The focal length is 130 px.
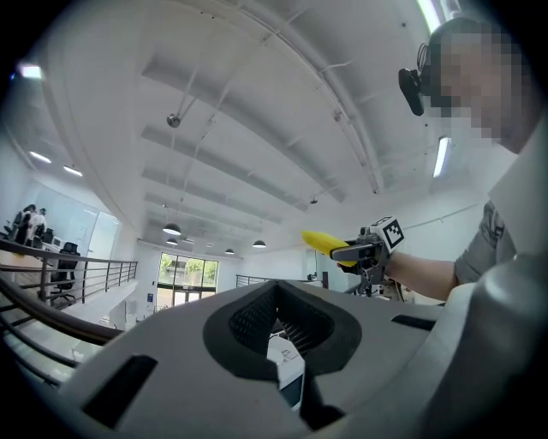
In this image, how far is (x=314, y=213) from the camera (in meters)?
5.069

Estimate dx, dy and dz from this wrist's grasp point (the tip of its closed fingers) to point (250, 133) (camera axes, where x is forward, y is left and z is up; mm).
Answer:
(1883, 438, 1528)

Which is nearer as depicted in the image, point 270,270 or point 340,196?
point 340,196

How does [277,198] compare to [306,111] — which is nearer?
[306,111]

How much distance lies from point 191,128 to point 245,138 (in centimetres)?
113.3

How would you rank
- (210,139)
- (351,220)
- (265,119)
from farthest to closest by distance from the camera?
(351,220) → (210,139) → (265,119)

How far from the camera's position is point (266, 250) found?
238.56 inches

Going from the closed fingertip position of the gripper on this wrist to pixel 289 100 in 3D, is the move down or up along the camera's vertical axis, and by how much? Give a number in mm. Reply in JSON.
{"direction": "up", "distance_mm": 1895}

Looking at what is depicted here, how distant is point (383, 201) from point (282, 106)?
12.685 ft

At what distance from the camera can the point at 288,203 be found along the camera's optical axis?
4.491m

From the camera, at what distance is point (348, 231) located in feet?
13.099

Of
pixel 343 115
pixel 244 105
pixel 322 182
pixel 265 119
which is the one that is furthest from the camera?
pixel 322 182

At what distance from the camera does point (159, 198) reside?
3922mm

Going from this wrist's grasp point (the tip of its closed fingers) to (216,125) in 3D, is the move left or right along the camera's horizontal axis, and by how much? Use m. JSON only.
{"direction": "left", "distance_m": 1.137}

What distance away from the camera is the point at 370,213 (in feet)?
11.784

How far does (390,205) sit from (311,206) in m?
2.727

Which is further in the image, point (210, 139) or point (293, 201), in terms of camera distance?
point (293, 201)

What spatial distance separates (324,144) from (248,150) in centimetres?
164.4

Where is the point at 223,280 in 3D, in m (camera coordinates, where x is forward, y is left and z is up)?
(5.553, 2.480, -2.993)

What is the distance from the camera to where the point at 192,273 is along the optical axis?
17.807ft

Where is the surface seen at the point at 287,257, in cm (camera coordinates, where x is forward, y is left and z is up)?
(530.6, -51.1, -167.8)

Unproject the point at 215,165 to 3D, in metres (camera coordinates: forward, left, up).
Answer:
(2.888, 1.474, 1.307)

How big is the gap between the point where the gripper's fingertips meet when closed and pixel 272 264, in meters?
5.839

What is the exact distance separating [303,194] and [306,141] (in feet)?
6.895

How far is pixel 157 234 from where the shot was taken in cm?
489.4

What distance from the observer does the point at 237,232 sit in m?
6.331

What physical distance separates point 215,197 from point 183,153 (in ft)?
6.555
